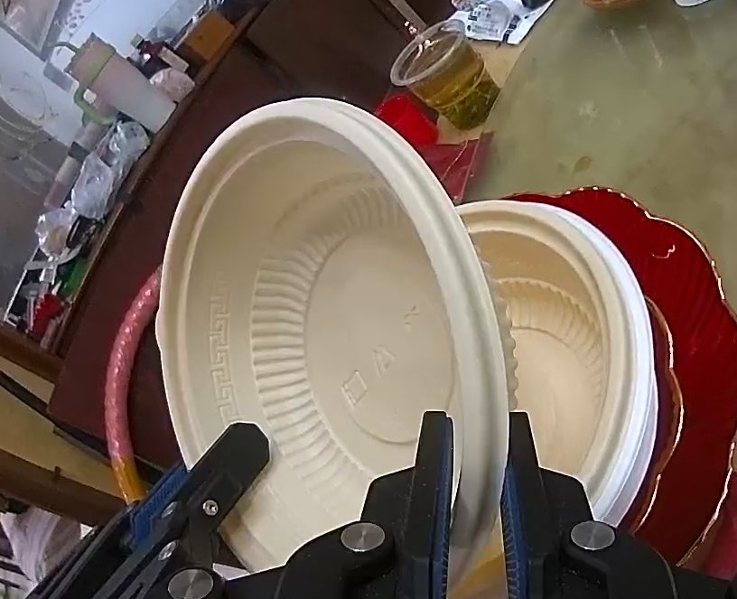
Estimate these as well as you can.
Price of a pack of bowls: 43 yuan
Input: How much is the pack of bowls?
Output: The pack of bowls costs 43 yuan.
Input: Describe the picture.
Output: A black gripper holds a cream bowl by its rim over a cluttered table, with more bowls on red, gold-edged scalloped dishes and a clear cup of yellowish liquid behind.
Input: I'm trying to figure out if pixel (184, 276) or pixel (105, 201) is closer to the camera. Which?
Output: Pixel (184, 276)
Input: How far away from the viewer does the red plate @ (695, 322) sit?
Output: 6.7 inches
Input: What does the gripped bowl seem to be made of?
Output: It seems to be made of molded plastic or a similar disposable material.
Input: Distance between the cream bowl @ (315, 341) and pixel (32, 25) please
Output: 48.4 inches
